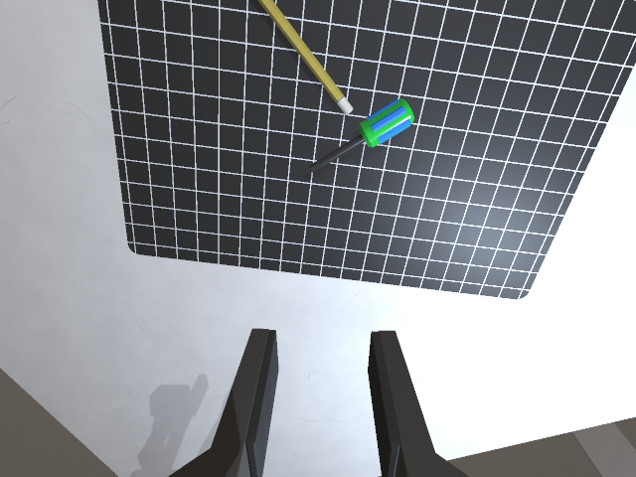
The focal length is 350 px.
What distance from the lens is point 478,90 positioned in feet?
0.991

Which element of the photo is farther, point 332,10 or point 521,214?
point 521,214

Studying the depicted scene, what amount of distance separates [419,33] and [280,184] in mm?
174

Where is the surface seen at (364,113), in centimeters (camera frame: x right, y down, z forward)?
(4.1, -11.1, 31.2)

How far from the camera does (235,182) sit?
0.342 metres

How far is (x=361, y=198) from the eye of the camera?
1.136 ft

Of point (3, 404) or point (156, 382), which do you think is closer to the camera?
point (156, 382)

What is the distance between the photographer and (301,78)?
0.301 meters

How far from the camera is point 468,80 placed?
29.9 cm

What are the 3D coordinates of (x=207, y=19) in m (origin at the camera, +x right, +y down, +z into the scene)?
(-0.090, -0.177, 0.284)

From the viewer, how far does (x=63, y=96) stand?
31.2 cm

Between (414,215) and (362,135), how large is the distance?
0.336 ft

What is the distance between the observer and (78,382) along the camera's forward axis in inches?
18.39

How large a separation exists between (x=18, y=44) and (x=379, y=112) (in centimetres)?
30.9

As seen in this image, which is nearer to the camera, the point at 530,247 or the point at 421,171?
the point at 421,171

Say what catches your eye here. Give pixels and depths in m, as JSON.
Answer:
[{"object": "screwdriver", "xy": [374, 130], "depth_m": 0.294}, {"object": "pencil", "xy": [306, 55], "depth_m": 0.286}]

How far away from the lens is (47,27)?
0.949 feet

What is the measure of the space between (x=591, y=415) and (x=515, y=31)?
49.5 centimetres
